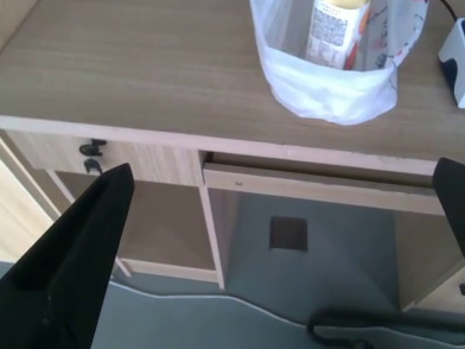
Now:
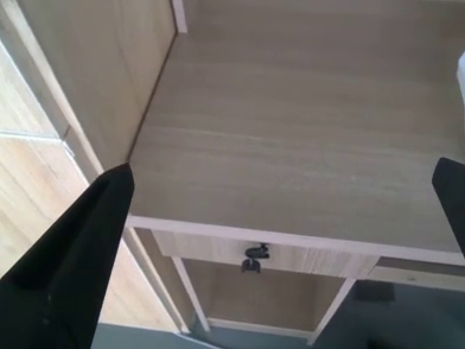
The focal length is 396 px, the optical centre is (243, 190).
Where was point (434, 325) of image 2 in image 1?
[341, 272]
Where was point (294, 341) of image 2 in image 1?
[209, 285]
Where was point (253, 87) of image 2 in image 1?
[108, 20]
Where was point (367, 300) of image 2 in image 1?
[281, 250]
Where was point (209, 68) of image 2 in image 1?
[75, 6]
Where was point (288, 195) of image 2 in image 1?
[111, 97]
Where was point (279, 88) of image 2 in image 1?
[130, 21]
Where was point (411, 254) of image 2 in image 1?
[204, 142]
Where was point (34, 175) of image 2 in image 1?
out of view
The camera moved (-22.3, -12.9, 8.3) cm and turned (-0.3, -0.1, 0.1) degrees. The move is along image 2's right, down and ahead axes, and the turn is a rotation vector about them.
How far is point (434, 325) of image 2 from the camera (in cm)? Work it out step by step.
Same point in image 1: (341, 272)
Lens distortion: small
With the camera's turn undone = (341, 272) rotated by (0.3, 0.1, -0.1) degrees = (342, 270)
Shift in x = 342 − 434 = -92 px
Pixels from centre = 342 − 243 = 99 px
Depth = (focal length × move right − pixels from centre × move ahead) / shift = (396 × (-22.3) − 99 × 8.3) / (-92) = (-8830.8 − 821.7) / (-92) = -9652.5 / (-92) = 104.9 cm
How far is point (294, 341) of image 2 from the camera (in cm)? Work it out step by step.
Same point in image 1: (209, 285)
Lens distortion: small
With the camera's turn undone = (209, 285) rotated by (0.3, 0.1, -0.1) degrees = (210, 283)
Shift in x = 210 − 294 = -84 px
Pixels from centre = 210 − 243 = -33 px
Depth = (focal length × move right − pixels from centre × move ahead) / shift = (396 × (-22.3) − (-33) × 8.3) / (-84) = (-8830.8 − (-273.9)) / (-84) = -8556.9 / (-84) = 101.9 cm
